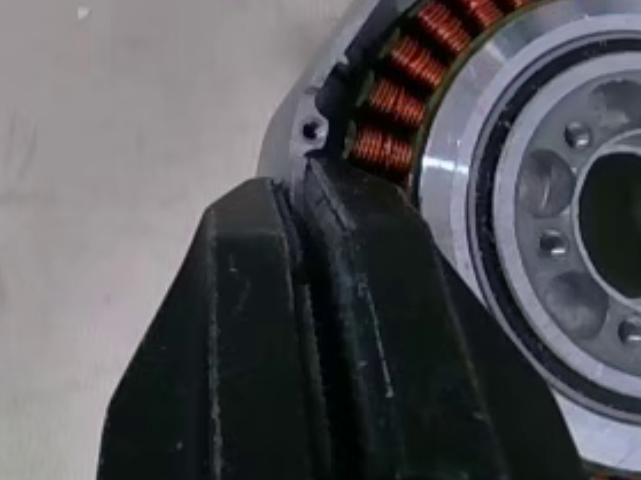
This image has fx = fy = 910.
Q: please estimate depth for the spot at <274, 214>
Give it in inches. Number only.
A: 3
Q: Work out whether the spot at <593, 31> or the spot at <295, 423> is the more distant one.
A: spot at <593, 31>
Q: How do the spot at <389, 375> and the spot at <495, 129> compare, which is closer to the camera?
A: spot at <389, 375>
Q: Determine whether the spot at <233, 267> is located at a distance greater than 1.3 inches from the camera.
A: Yes.
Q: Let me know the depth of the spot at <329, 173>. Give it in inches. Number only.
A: 4
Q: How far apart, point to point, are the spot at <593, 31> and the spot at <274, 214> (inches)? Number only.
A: 2
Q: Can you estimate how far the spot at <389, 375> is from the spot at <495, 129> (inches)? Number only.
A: 2
